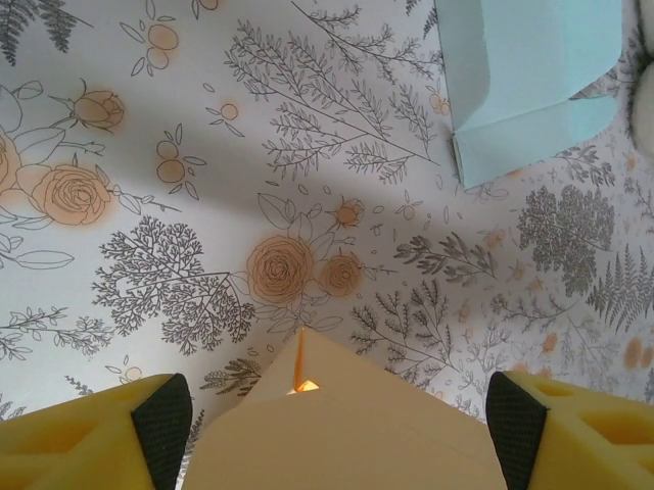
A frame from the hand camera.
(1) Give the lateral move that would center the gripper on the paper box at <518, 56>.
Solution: right: 141 millimeters
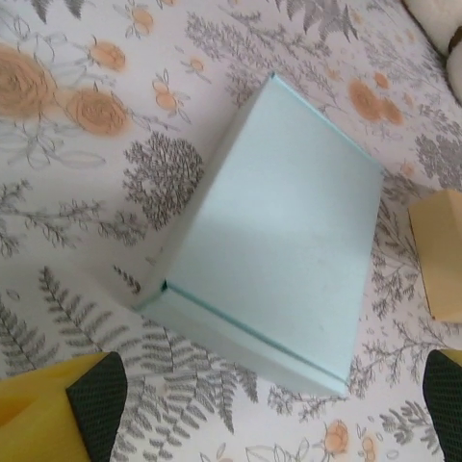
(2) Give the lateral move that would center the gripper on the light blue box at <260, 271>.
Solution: left: 5 millimeters
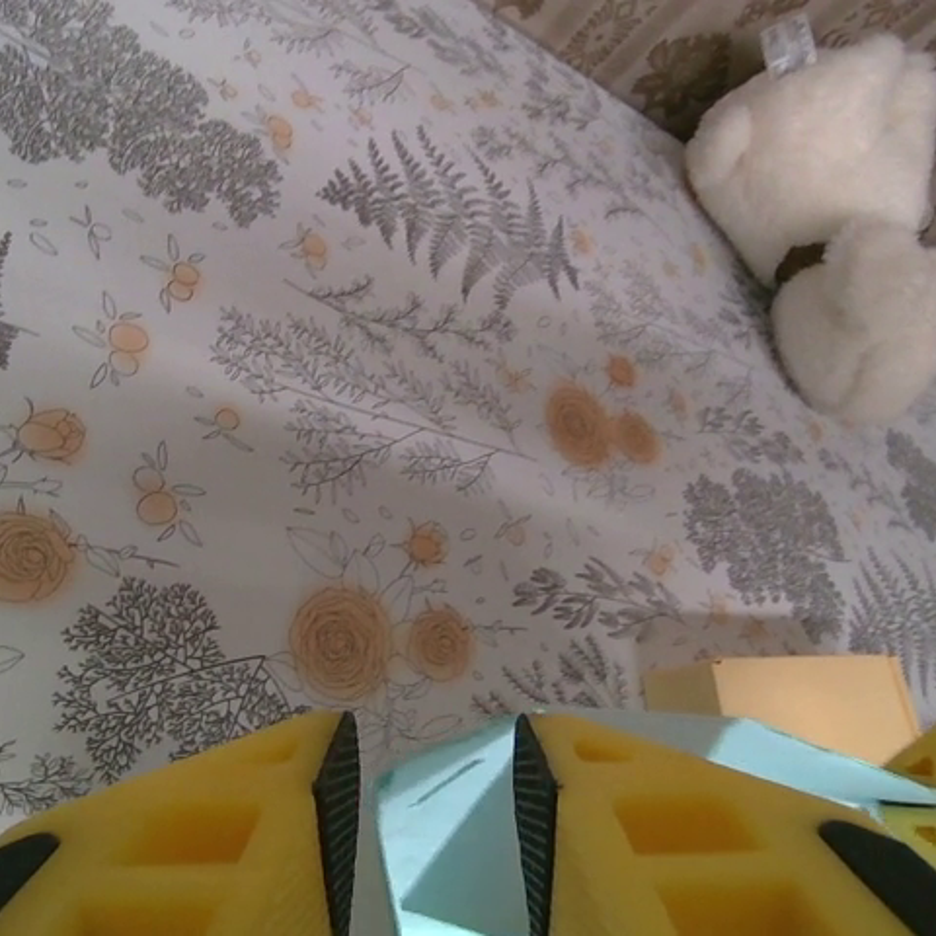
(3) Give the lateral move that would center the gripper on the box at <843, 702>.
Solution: right: 192 millimeters
